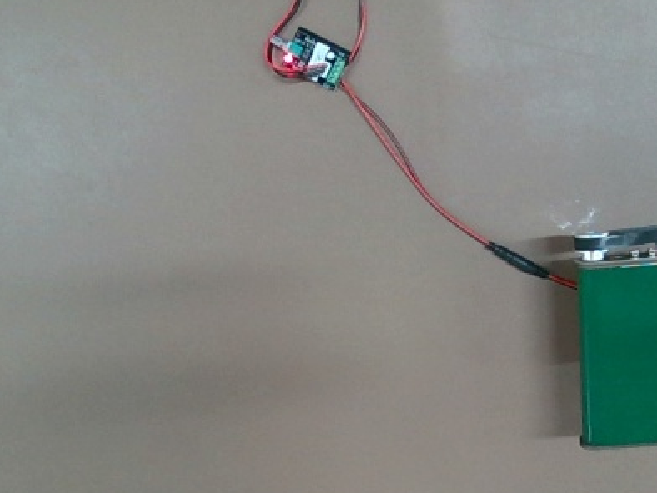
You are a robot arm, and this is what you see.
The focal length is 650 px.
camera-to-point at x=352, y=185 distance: 569 millimeters
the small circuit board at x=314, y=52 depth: 547 millimeters
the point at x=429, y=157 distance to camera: 559 millimeters
